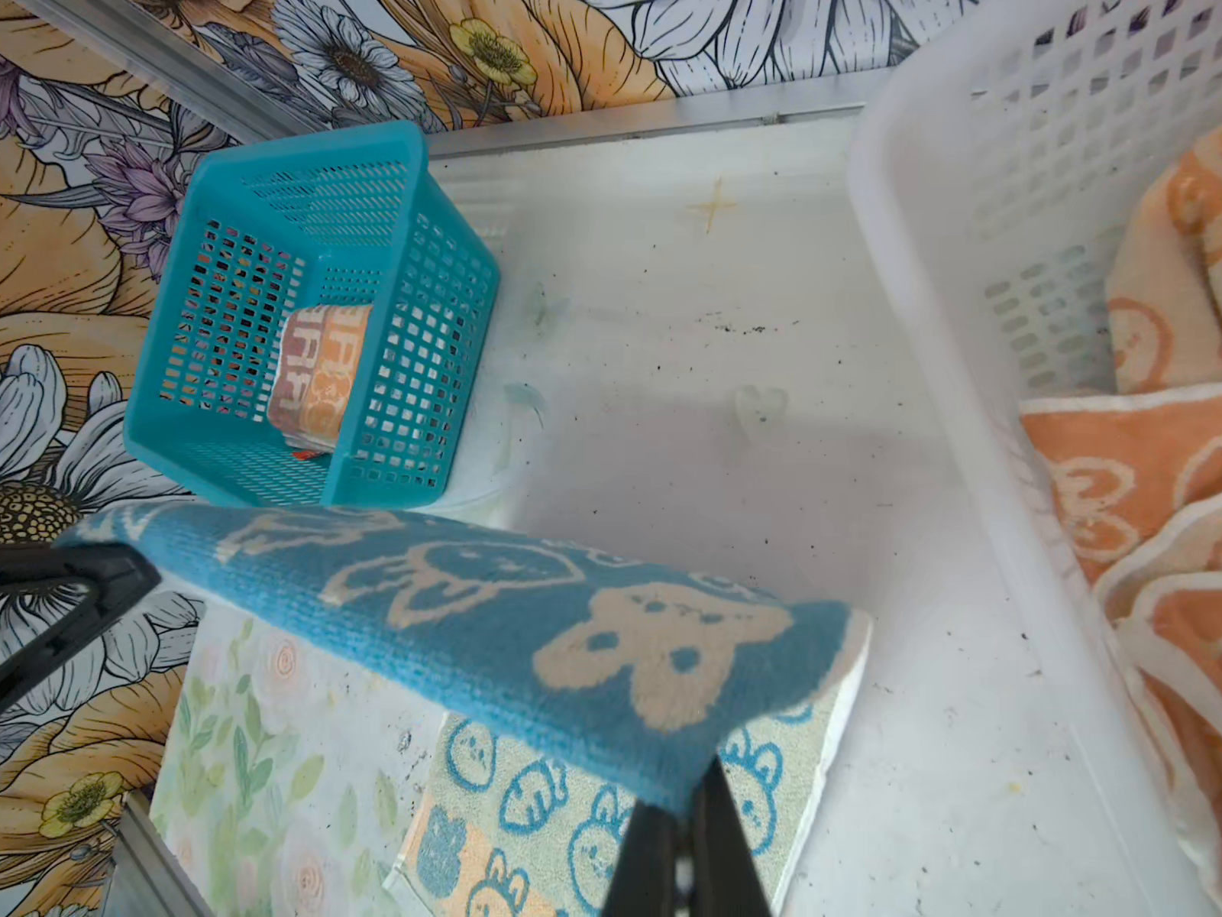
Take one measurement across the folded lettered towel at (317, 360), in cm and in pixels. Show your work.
True span ≈ 13.2 cm
Endpoints: (297, 447), (331, 306)
Span in pixels = √((331 - 297)² + (447 - 306)²) = 145 px
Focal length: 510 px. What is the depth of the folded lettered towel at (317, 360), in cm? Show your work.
Depth = focal length × true span / span in pixels = 510 × 13.2 / 145 = 46.4 cm
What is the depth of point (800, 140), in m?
0.32
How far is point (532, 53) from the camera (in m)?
0.39
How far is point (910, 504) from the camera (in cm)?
26.4
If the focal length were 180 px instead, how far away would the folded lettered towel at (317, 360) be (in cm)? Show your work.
Depth = focal length × true span / span in pixels = 180 × 13.2 / 145 = 16.4 cm
